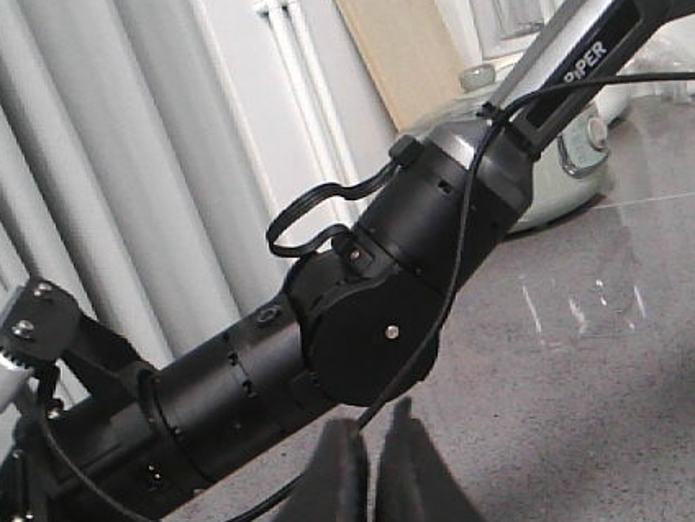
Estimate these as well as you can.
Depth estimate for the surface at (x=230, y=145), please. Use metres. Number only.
0.947
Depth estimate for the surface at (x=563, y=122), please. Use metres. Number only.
0.337
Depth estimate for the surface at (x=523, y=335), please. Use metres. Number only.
0.689
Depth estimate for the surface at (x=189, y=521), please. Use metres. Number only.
0.601
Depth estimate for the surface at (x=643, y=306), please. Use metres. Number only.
0.665
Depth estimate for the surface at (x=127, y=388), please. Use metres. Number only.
0.343
